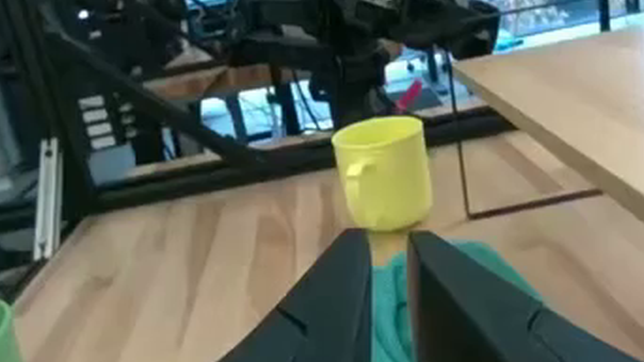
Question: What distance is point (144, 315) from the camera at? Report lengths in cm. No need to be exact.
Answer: ~52 cm

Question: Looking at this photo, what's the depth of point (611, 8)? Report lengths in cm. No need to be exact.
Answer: ~422 cm

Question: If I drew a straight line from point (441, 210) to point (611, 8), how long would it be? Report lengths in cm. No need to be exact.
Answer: ~430 cm

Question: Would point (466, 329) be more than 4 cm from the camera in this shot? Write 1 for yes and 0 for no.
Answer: 1

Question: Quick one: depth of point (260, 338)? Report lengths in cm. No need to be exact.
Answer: ~7 cm

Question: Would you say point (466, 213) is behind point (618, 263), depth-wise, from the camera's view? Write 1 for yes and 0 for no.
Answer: 1

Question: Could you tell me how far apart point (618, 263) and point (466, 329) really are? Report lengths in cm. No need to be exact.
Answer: ~42 cm

